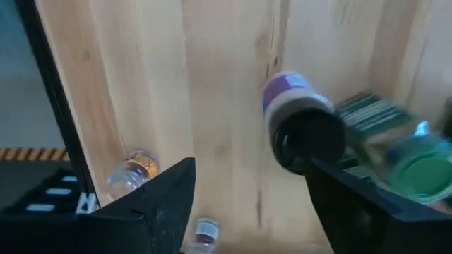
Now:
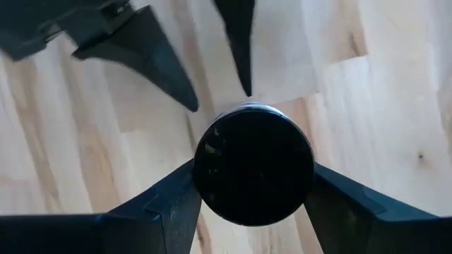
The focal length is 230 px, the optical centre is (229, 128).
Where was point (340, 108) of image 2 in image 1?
out of view
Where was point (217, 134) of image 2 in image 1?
moved
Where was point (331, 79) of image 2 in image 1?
out of view
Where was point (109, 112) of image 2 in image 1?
out of view
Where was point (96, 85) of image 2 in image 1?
out of view
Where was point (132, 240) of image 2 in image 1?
on the gripper
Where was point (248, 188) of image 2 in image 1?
moved
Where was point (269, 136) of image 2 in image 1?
moved
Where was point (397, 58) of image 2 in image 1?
out of view
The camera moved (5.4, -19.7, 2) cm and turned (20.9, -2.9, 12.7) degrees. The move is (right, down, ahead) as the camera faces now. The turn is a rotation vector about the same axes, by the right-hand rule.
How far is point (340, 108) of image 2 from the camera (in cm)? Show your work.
Same point in image 1: out of view, so can't triangulate
Estimated depth: about 18.7 cm
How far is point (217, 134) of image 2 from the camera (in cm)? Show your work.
Same point in image 1: it moved, so can't triangulate
Estimated depth: about 8.2 cm
